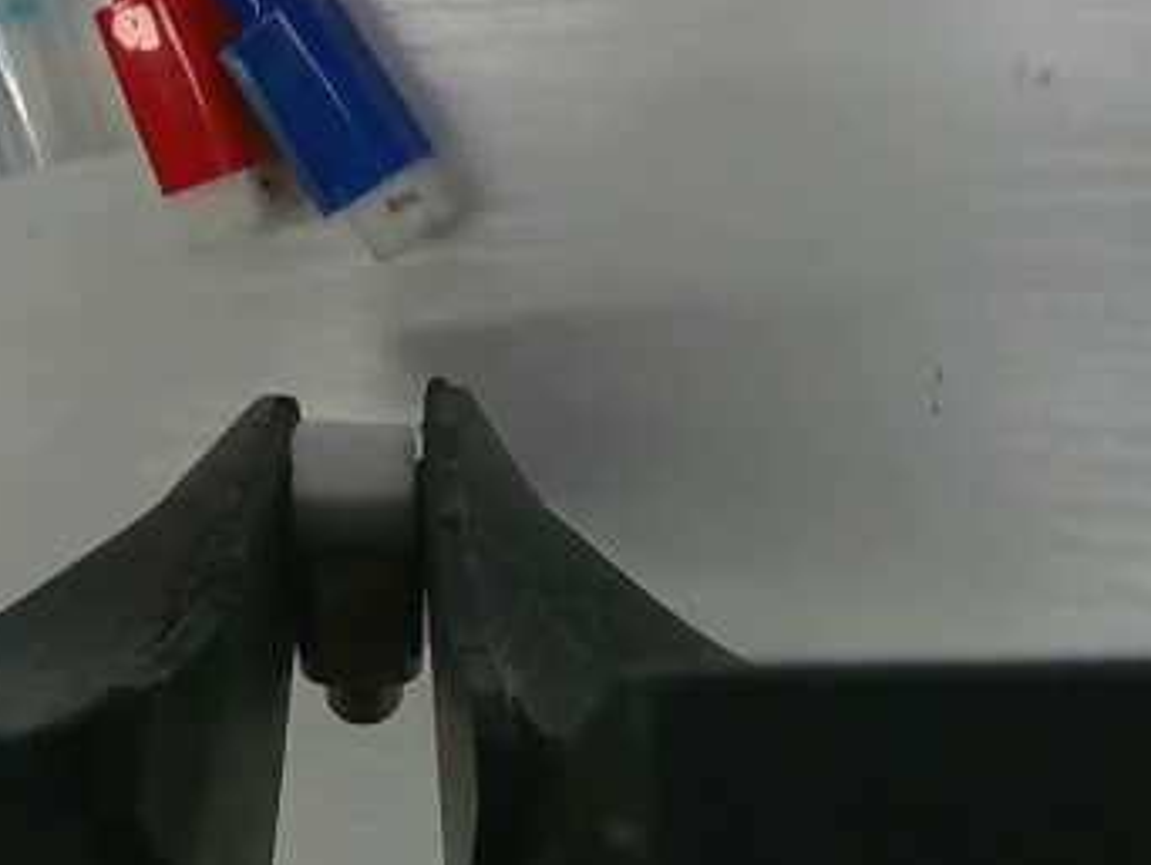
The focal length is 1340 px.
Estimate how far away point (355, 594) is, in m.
0.123
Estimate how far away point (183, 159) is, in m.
0.157
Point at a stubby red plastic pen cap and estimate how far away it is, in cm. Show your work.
Position in the image: (169, 28)
Opposite edges: (122, 88), (218, 56)
Size in the image = sqrt((218 - 122)^2 + (88 - 56)^2) = 101 px
Real size: about 1.2 cm
Distance from the camera = focal length * real size / size in the image = 1340 * 1.2 / 101 = 15.9 cm
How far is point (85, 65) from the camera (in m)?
0.168
